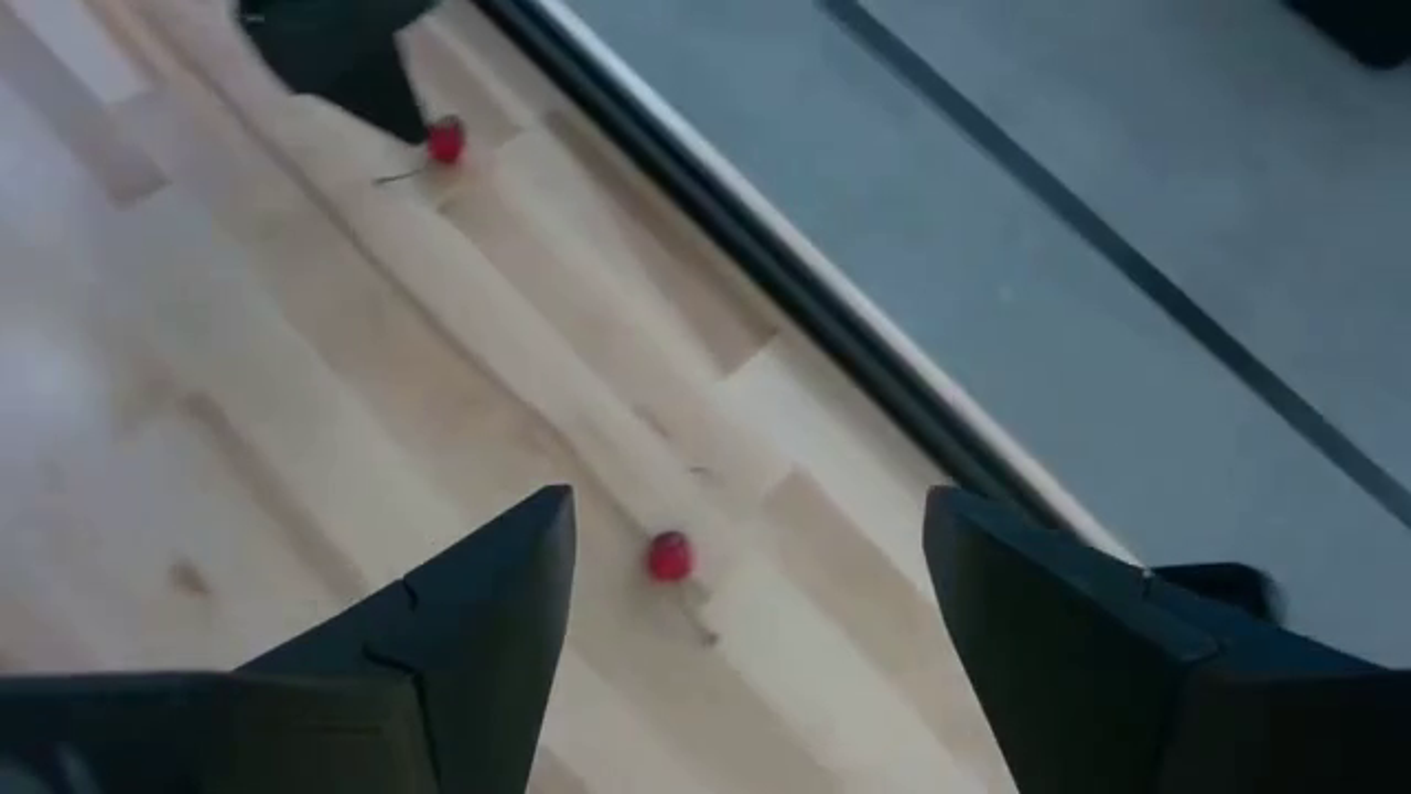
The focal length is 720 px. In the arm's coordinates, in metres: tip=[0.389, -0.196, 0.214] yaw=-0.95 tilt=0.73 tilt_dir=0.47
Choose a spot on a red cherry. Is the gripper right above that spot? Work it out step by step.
Red cherry: at (669, 552)
Going straight down, the gripper lands at: (660, 612)
Error right in the picture ≈ 0.002 m
Error up in the picture ≈ 0.025 m
Picture right, in the arm's axes = (cos(yaw), sin(yaw)) = (cos(-0.95), sin(-0.95)) = (0.582, -0.813)
Picture up, in the arm's axes = (-sin(yaw), cos(yaw)) = (0.813, 0.582)
Move = error right · picture right + error up · picture up = 0.002 · (0.582, -0.813) + 0.025 · (0.813, 0.582) = (0.021, 0.013) m
Goal = tip + move = (0.389, -0.196) + (0.021, 0.013) = (0.410, -0.183) m
Distance to move = √(0.021² + 0.013²) = 0.025 m
Lined up (within 0.02 m)? 0.025 ≥ 0.02, so no
